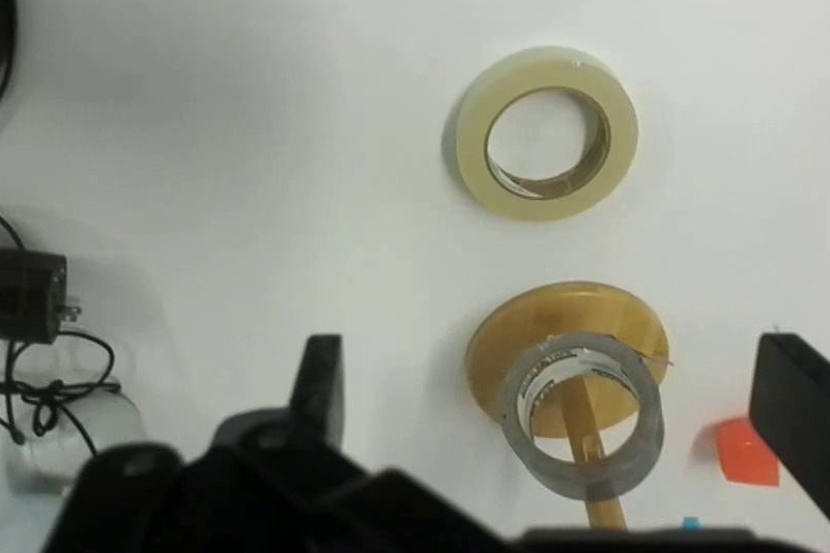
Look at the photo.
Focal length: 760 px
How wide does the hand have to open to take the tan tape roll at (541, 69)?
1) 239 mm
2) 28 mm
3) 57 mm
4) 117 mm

4

